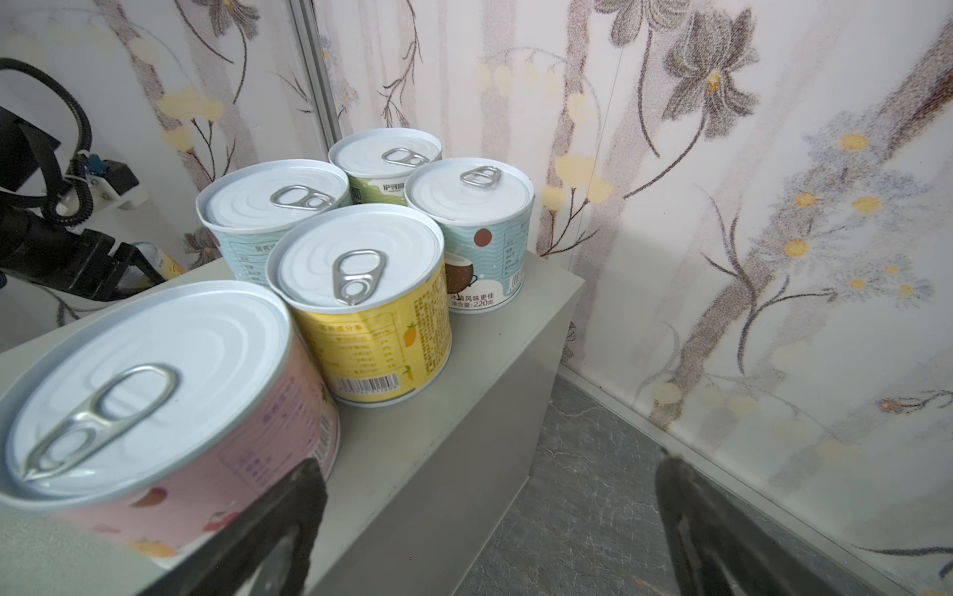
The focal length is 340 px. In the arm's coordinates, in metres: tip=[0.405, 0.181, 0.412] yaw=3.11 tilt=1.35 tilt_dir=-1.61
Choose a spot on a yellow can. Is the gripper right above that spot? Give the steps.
Yellow can: at (355, 267)
Going straight down, the gripper lands at: (485, 478)
Offset right in the image ≈ -0.057 m
Offset up in the image ≈ 0.076 m
Image right, in the arm's axes = (cos(yaw), sin(yaw)) = (cos(3.11), sin(3.11)) = (-1.000, 0.032)
Image up, in the arm's axes = (-sin(yaw), cos(yaw)) = (-0.032, -1.000)
Move = offset right × image right + offset up × image up = -0.057 × (-1.000, 0.032) + 0.076 × (-0.032, -1.000) = (0.055, -0.078) m
Target = tip + move = (0.405, 0.181) + (0.055, -0.078) = (0.460, 0.103) m
Length of the move = √(0.055² + (-0.078)²) = 0.095 m
Lined up (within 0.02 m)? 0.095 ≥ 0.02, so no
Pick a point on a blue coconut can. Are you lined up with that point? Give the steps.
Blue coconut can: at (474, 193)
Going straight down, the gripper lands at: (485, 478)
Offset right in the image ≈ -0.007 m
Offset up in the image ≈ 0.141 m
Image right, in the arm's axes = (cos(yaw), sin(yaw)) = (cos(3.11), sin(3.11)) = (-1.000, 0.032)
Image up, in the arm's axes = (-sin(yaw), cos(yaw)) = (-0.032, -1.000)
Move = offset right × image right + offset up × image up = -0.007 × (-1.000, 0.032) + 0.141 × (-0.032, -1.000) = (0.002, -0.141) m
Target = tip + move = (0.405, 0.181) + (0.002, -0.141) = (0.407, 0.040) m
Length of the move = √(0.002² + (-0.141)²) = 0.141 m
Lined up (within 0.02 m)? 0.141 ≥ 0.02, so no
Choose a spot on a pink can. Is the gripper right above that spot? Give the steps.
Pink can: at (176, 404)
Going straight down, the gripper lands at: (485, 478)
Offset right in the image ≈ -0.092 m
Offset up in the image ≈ 0.015 m
Image right, in the arm's axes = (cos(yaw), sin(yaw)) = (cos(3.11), sin(3.11)) = (-1.000, 0.032)
Image up, in the arm's axes = (-sin(yaw), cos(yaw)) = (-0.032, -1.000)
Move = offset right × image right + offset up × image up = -0.092 × (-1.000, 0.032) + 0.015 × (-0.032, -1.000) = (0.092, -0.018) m
Target = tip + move = (0.405, 0.181) + (0.092, -0.018) = (0.497, 0.163) m
Length of the move = √(0.092² + (-0.018)²) = 0.094 m
Lined up (within 0.02 m)? 0.094 ≥ 0.02, so no
